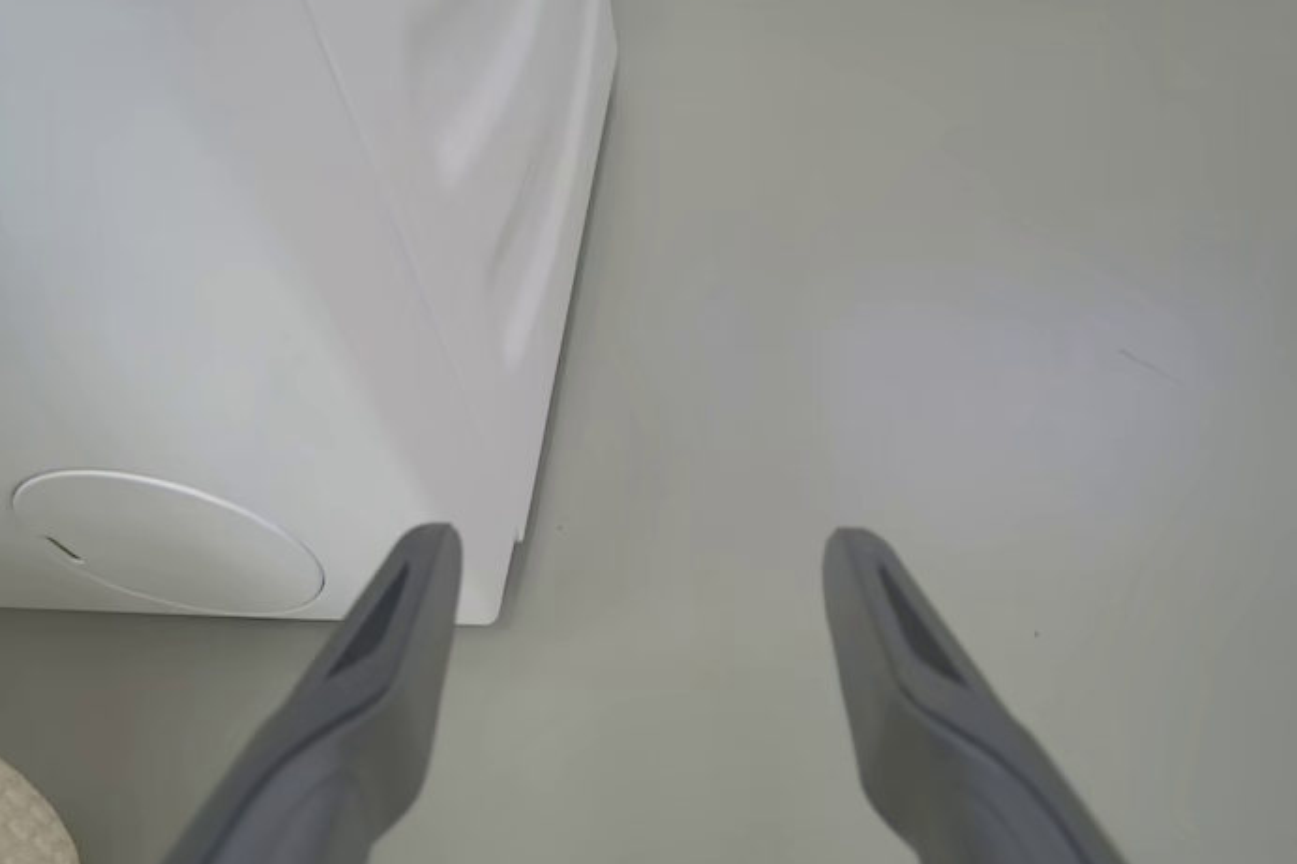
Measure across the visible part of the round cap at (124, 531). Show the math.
Actual size ≈ 10.6 cm
Endpoints: (11, 499), (323, 588)
Size in the image = √((323 - 11)² + (588 - 499)²) = 324 px
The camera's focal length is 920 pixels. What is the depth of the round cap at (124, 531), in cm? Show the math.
Depth = focal length · actual size / size in the image = 920 · 10.6 / 324 = 30.1 cm
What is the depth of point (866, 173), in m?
0.515
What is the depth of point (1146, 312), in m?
0.425
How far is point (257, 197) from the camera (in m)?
0.188
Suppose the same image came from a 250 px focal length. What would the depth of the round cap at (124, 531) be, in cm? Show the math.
Depth = focal length · actual size / size in the image = 250 · 10.6 / 324 = 8.2 cm
